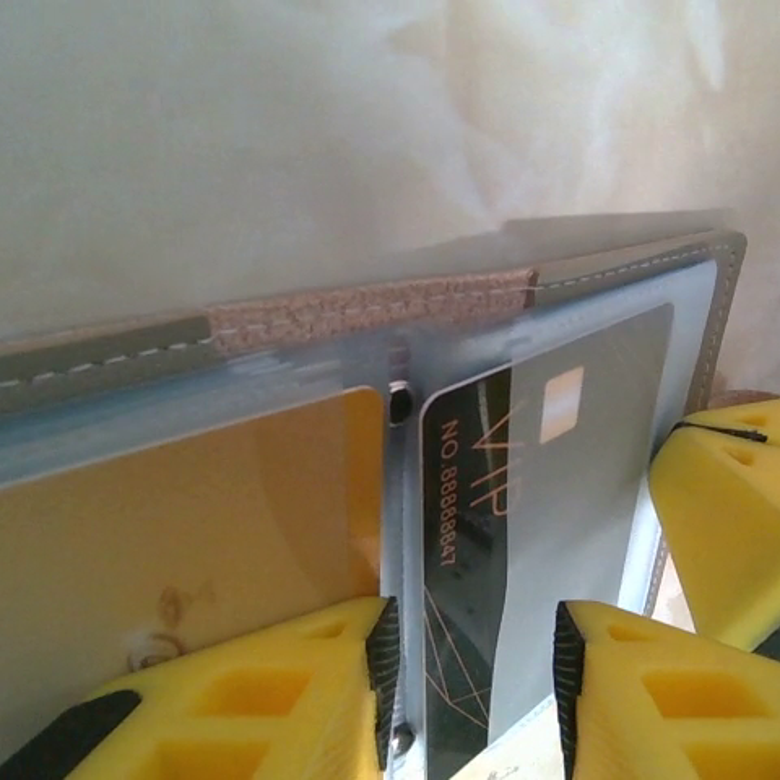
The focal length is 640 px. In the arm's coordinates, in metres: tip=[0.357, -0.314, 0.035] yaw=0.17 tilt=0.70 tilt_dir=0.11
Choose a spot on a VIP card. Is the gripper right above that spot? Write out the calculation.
VIP card: pixel (514, 537)
Where the gripper would land: (457, 611)
Error right in the image ≈ 0.012 m
Error up in the image ≈ 0.008 m
Image right, in the arm's axes = (cos(yaw), sin(yaw)) = (cos(0.17), sin(0.17)) = (0.986, 0.169)
Image up, in the arm's axes = (-sin(yaw), cos(yaw)) = (-0.169, 0.986)
Move = error right · image right + error up · image up = 0.012 · (0.986, 0.169) + 0.008 · (-0.169, 0.986) = (0.010, 0.010) m
New position = tip + move = (0.357, -0.314) + (0.010, 0.010) = (0.367, -0.304) m
Distance to move = √(0.010² + 0.010²) = 0.014 m
Lined up (within 0.02 m)? 0.014 < 0.02, so yes
